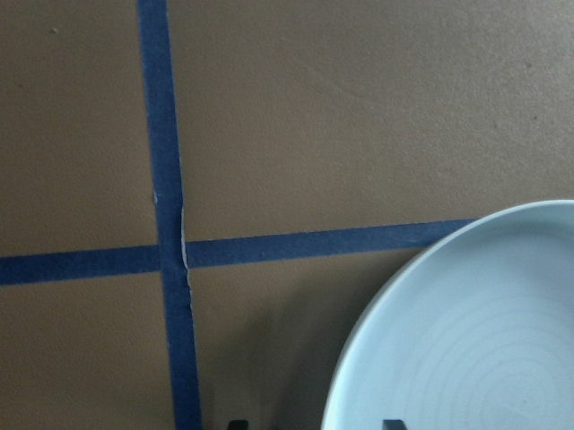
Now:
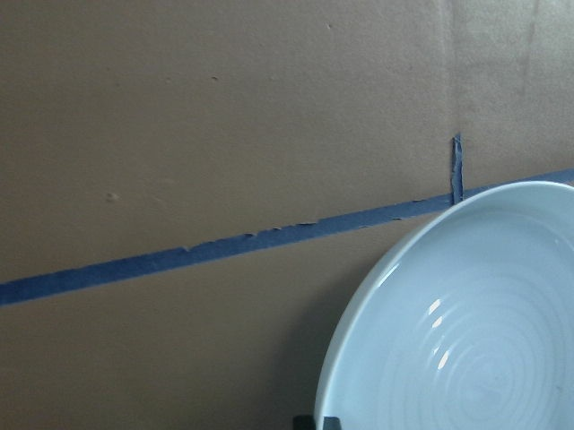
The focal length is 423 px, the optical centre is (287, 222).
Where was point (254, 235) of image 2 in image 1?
out of view
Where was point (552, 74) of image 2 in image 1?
out of view
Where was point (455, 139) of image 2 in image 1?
out of view
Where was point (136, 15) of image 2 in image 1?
out of view
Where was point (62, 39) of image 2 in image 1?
out of view
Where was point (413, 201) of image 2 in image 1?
out of view
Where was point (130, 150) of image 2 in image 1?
out of view
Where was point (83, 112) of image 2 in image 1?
out of view
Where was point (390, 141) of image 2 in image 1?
out of view
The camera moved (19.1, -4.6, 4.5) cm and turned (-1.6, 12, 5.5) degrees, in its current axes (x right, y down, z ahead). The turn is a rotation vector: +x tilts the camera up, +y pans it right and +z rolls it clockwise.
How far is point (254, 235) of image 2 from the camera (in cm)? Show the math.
In image 1: out of view, so can't triangulate
Depth by eye: about 20.8 cm
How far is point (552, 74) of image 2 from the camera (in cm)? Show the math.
In image 1: out of view, so can't triangulate
Depth by eye: about 28.4 cm
